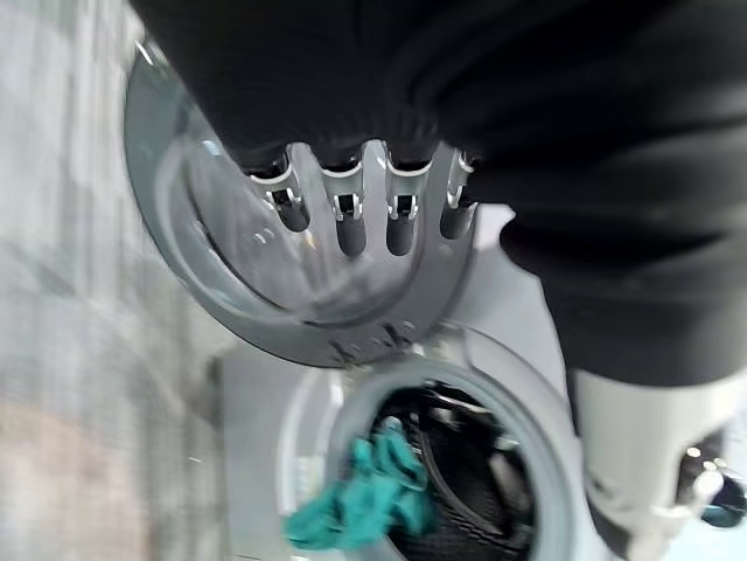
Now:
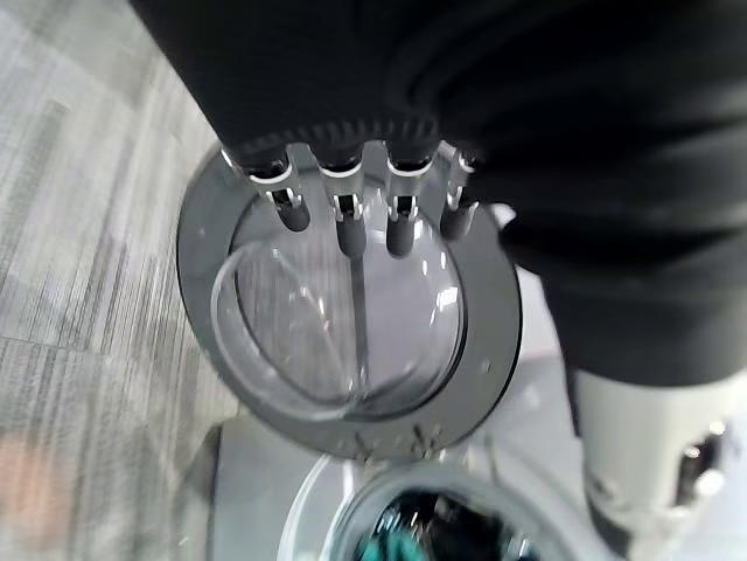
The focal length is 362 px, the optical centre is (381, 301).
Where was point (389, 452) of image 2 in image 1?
[368, 356]
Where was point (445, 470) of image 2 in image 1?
[423, 364]
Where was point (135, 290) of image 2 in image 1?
[109, 233]
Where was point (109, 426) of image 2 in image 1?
[107, 363]
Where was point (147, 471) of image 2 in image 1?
[154, 401]
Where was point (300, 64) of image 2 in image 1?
on the gripper
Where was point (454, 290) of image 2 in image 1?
hidden
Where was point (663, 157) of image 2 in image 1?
on the gripper
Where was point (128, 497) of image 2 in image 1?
[139, 424]
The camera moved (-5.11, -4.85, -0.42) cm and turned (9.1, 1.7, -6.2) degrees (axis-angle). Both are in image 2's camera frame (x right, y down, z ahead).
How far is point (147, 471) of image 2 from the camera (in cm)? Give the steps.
Match in image 1: (154, 401)
Lens distortion: small
Corrected for the turn = (154, 401) rotated by (-9.1, -1.7, 6.2) degrees = (112, 441)
Disparity in x = 112 - 147 = -35 px
Pixels from centre = 112 - 381 = -269 px
Depth = (focal length · move right - pixels from centre · move ahead) / disparity = (362 · (-5.11) - (-269) · (-0.42)) / (-35) = (-1849.82 - 112.98) / (-35) = -1962.8 / (-35) = 56.1 cm
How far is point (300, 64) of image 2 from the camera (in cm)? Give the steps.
Match in image 1: it moves with the camera, so can't triangulate
Depth ≈ 6.3 cm
